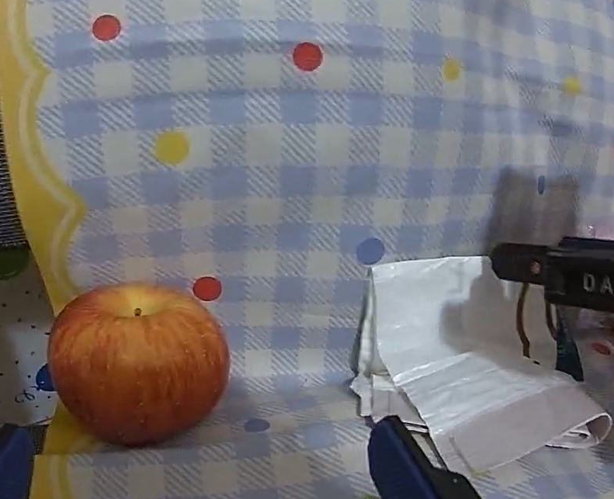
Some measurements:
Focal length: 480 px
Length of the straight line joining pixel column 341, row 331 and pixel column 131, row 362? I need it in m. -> About 0.124 metres.
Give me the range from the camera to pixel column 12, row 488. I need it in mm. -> About 80 millimetres.
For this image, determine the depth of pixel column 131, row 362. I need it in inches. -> About 6.9 inches.
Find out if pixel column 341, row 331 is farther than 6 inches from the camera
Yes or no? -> Yes.
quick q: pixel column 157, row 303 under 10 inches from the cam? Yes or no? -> Yes.
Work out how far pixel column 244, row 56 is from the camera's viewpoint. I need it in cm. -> About 18.8 centimetres.
